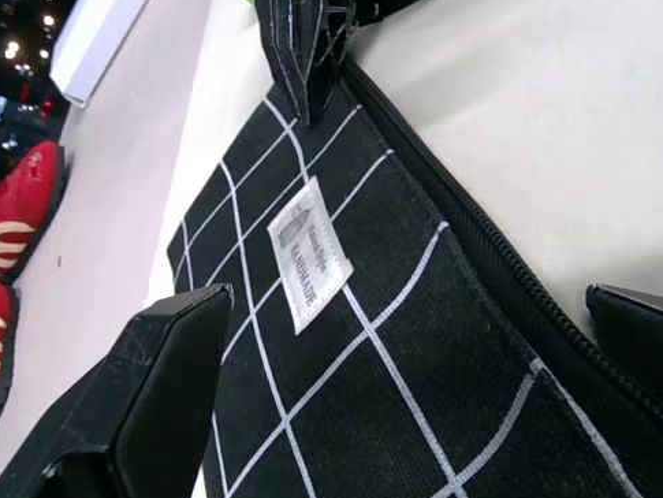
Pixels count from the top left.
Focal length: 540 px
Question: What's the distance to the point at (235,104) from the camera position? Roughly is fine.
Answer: About 29cm from the camera.

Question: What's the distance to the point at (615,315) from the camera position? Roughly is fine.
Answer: About 9cm from the camera.

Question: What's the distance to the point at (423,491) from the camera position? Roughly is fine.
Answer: About 10cm from the camera.

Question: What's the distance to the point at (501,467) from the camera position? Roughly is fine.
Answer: About 9cm from the camera.

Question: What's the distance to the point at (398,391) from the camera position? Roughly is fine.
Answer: About 12cm from the camera.

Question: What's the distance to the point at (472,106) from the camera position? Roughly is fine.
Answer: About 15cm from the camera.

